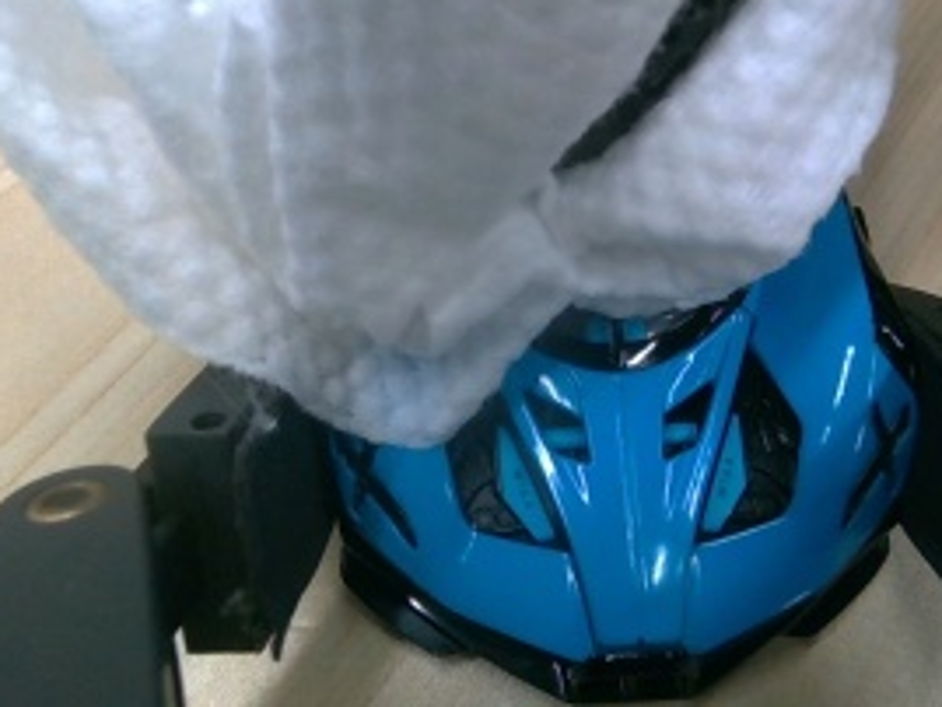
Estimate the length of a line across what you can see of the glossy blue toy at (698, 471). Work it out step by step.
Real size ≈ 6.0 cm
Opposite edges: (379, 611), (908, 379)
Size in the image = √((908 − 379)² + (611 − 379)²) = 578 px
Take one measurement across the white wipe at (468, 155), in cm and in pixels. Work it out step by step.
Real size ≈ 7.9 cm
Opposite edges: (8, 155), (859, 155)
Size in the image = 859 − 8 = 851 px
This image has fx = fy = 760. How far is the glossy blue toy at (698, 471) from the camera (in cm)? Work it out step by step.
Distance = focal length × real size / size in the image = 760 × 6.0 / 578 = 7.9 cm
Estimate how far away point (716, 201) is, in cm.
6.9
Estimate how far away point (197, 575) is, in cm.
6.3
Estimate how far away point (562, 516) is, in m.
0.08
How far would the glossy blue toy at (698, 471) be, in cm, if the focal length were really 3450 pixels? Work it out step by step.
Distance = focal length × real size / size in the image = 3450 × 6.0 / 578 = 35.8 cm
